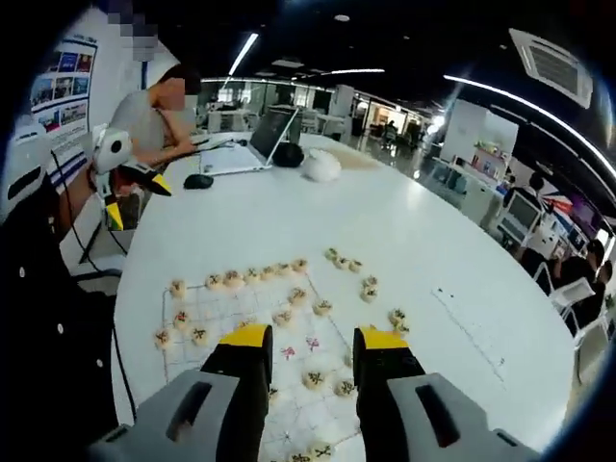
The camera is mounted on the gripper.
**Question:** How far away does point (202, 297) sit from the point where this was shot?
**Answer:** approximately 10.4 inches

**Question:** How far away does point (198, 223) sit from the point where this was shot?
**Answer:** approximately 16.0 inches

**Question:** How far away does point (239, 242) sit from the point where this was shot?
**Answer:** approximately 15.1 inches

